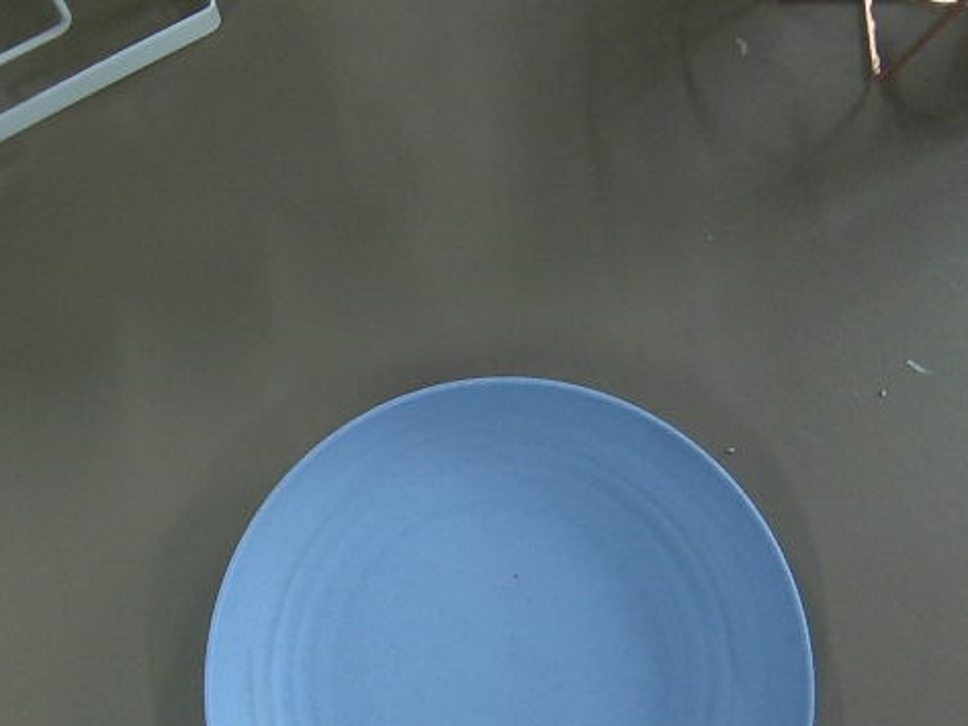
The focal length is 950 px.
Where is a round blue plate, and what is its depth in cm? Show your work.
Position in the image: (510, 661)
Edges: (207, 663), (809, 663)
Size in pixels = 809 - 207 = 602 px
True size ~ 22.7 cm
Distance from the camera = focal length * true size / size in pixels = 950 * 22.7 / 602 = 35.8 cm
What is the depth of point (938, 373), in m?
0.396
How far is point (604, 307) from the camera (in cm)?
39.8
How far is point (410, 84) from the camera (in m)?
0.407
